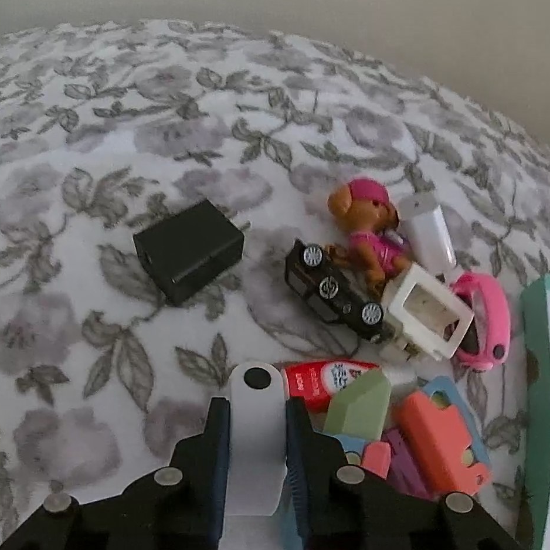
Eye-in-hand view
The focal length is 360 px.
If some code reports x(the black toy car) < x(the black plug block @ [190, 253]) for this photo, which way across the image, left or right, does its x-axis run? left
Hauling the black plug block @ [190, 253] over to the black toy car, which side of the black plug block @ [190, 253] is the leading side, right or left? right
